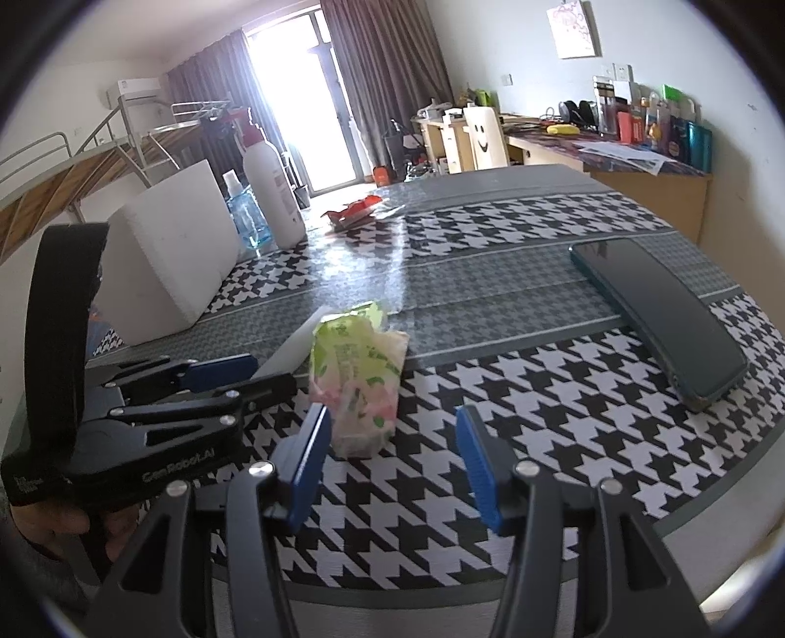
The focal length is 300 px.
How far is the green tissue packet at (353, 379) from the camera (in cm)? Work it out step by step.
Real size ≈ 4.6 cm
Opposite edges: (308, 375), (400, 384)
Size in the image = √((400 − 308)² + (384 − 375)²) = 92 px
Distance = focal length × real size / size in the image = 300 × 4.6 / 92 = 15.0 cm
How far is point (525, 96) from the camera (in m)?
1.319
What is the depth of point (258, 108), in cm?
256.5
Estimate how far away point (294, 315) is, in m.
0.245
